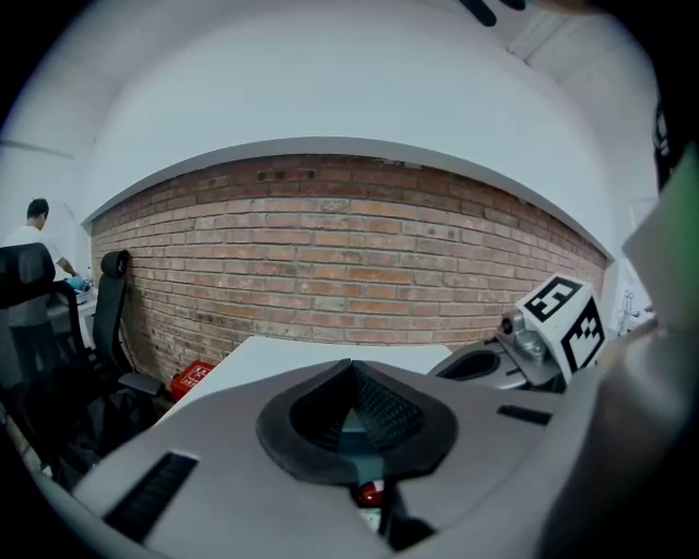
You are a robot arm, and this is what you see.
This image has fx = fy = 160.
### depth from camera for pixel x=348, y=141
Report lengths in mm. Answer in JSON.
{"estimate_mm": 401}

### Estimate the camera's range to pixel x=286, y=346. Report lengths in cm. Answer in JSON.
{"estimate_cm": 56.7}

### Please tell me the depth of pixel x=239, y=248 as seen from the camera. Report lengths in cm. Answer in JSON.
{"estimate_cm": 56.0}

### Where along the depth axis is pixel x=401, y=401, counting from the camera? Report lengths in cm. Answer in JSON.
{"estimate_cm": 6.1}

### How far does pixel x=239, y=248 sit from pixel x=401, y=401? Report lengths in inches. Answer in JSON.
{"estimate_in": 27.1}

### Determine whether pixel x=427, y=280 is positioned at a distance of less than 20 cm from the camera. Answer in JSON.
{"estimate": false}

